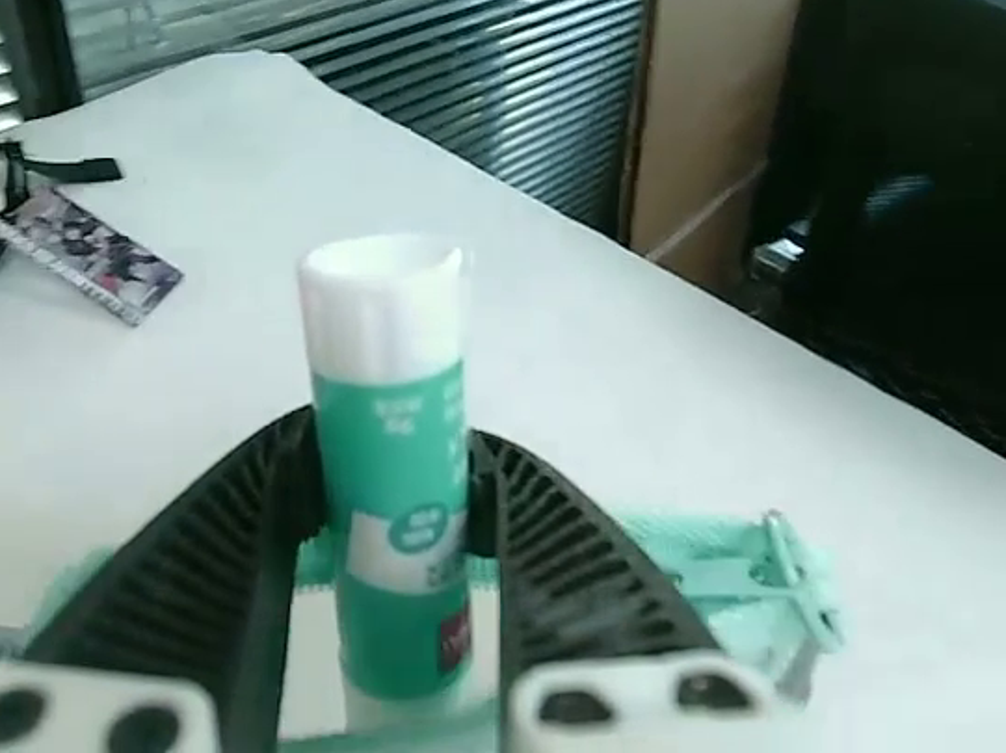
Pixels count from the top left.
Physically, the small printed card @ [49, 227] is about 94 millimetres in length.
Seen from the camera, the small printed card @ [49, 227] lies at a depth of 479 millimetres.
